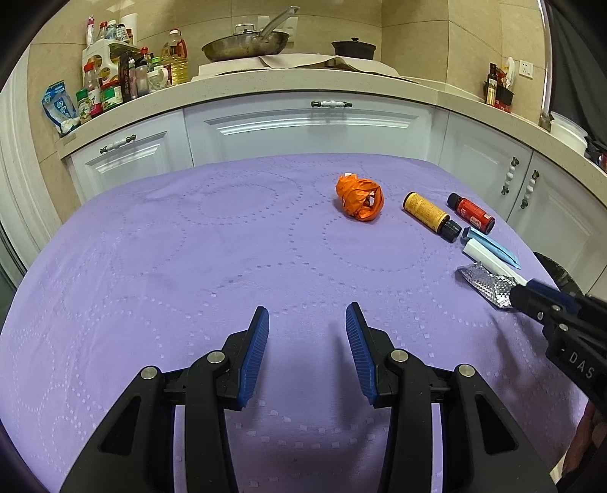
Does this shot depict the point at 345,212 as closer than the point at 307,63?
Yes

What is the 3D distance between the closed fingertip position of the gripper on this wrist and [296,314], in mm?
29

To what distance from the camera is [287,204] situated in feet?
0.869

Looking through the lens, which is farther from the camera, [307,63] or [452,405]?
[307,63]

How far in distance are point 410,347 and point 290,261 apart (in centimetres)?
11.7

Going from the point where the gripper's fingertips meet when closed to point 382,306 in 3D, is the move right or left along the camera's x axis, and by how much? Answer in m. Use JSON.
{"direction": "right", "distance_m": 0.055}

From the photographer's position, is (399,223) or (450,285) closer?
(450,285)

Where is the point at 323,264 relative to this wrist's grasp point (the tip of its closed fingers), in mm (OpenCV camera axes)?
(14, -27, 63)

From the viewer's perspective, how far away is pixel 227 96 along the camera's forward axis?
0.457m

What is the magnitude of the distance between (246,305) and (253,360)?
77 millimetres

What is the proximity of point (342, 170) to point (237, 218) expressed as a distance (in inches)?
7.18

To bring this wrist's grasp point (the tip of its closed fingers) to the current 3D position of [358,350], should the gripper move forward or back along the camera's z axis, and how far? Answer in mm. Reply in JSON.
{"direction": "back", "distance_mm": 36}

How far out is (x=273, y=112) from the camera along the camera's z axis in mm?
529

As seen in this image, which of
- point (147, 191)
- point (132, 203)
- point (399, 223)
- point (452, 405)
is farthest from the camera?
point (147, 191)

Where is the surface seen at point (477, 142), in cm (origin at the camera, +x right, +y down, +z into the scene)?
(53.0, -35.3, 51.7)

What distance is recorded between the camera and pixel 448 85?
23.95 inches

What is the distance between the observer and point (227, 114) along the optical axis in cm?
49.4

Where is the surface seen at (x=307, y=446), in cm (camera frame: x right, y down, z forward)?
(0.0, 10.1, 9.3)

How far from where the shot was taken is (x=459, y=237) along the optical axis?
21.9 centimetres

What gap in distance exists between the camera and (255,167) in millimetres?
354

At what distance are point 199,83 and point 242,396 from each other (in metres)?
0.617

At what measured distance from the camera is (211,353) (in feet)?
0.261

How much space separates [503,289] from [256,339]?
8.01 inches

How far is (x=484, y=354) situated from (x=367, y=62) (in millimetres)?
928

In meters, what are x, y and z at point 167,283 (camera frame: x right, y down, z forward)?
(-0.120, 0.024, 0.174)

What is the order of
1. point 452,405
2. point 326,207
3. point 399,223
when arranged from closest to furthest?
point 452,405 → point 399,223 → point 326,207

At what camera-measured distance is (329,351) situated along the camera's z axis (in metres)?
0.137
